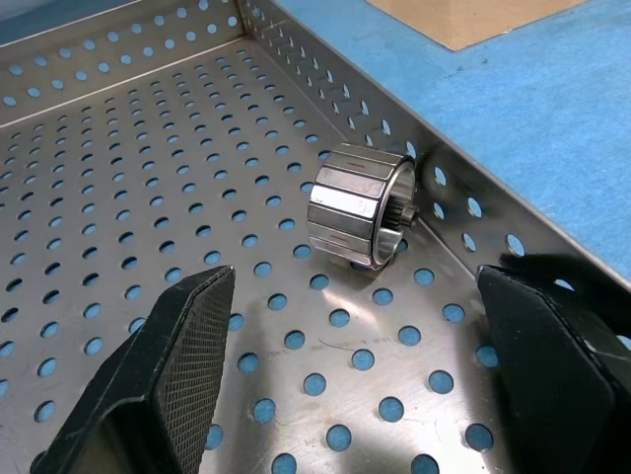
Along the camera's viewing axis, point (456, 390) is 4 in out.
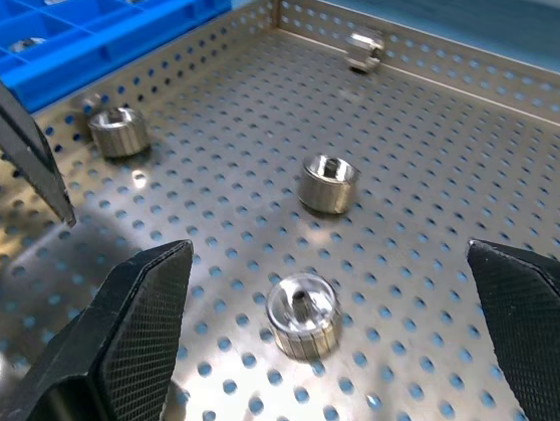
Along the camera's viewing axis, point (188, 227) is 10 in out.
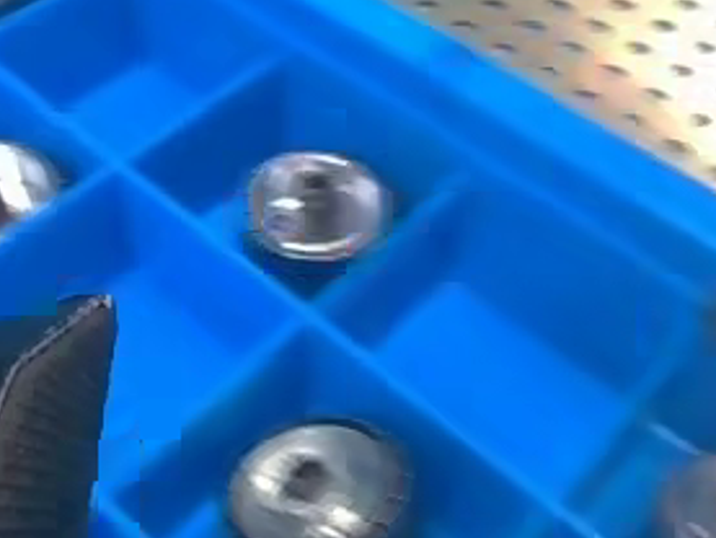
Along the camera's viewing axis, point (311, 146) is 10 in out.
